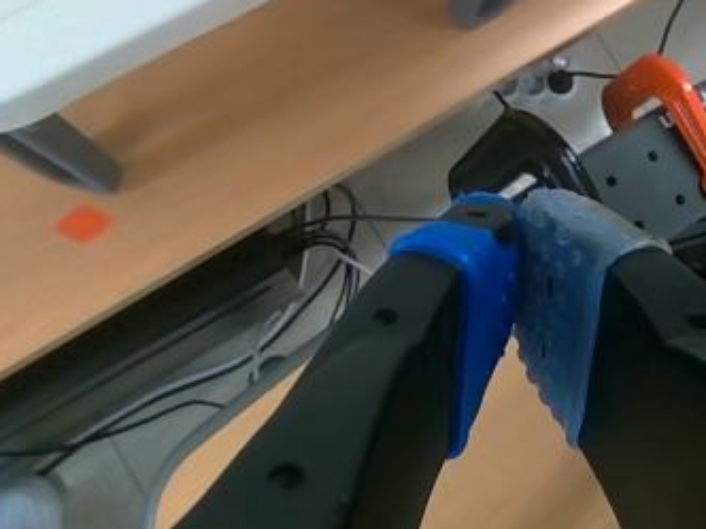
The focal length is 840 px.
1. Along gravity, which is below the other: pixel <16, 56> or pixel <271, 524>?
Pixel <16, 56>.
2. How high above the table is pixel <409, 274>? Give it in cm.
37.4 centimeters.
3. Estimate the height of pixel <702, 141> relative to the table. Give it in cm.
2.6 centimeters.
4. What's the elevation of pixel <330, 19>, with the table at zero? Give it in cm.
0.0 centimeters.
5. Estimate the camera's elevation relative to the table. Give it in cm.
47.6 centimeters.
